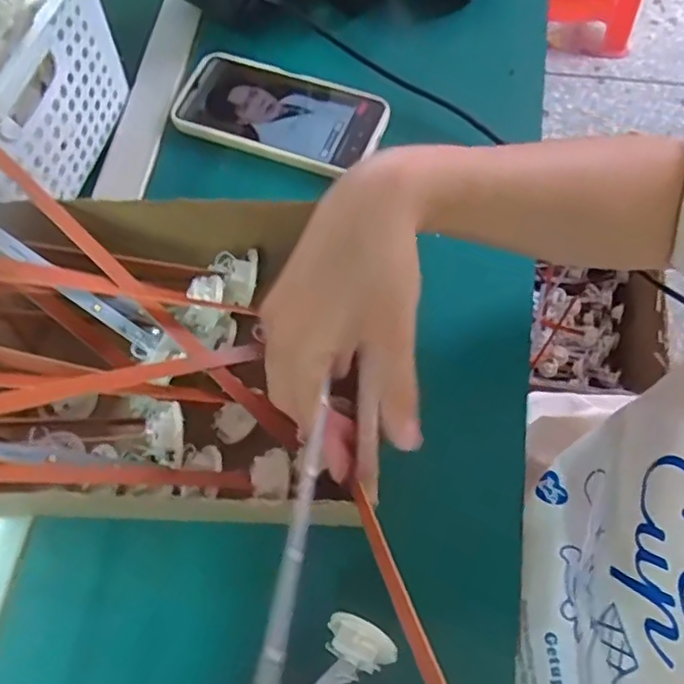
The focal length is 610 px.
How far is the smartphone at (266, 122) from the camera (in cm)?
49.0
